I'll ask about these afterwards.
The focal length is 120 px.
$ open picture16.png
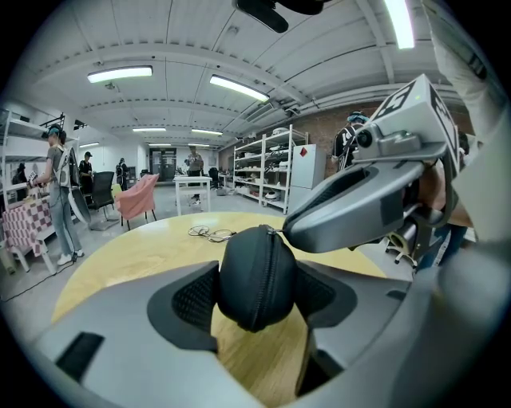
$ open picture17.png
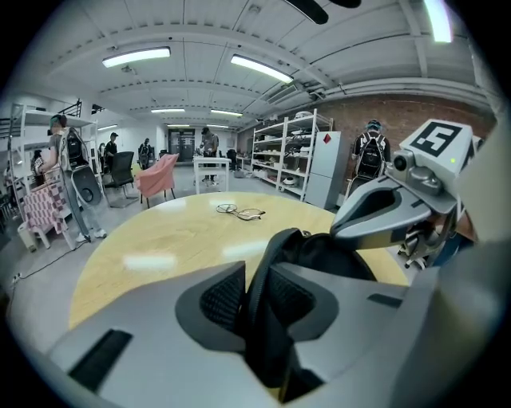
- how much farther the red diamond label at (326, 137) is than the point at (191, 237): 1.70 m
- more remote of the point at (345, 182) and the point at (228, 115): The point at (228, 115)
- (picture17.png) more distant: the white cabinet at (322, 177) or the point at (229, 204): The white cabinet at (322, 177)
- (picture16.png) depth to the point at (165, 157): 5.41 m
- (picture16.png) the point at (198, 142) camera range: 5.66 m
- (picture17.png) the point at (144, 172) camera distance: 1.50 m
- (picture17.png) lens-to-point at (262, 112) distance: 4.55 m
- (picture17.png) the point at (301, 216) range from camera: 0.34 m
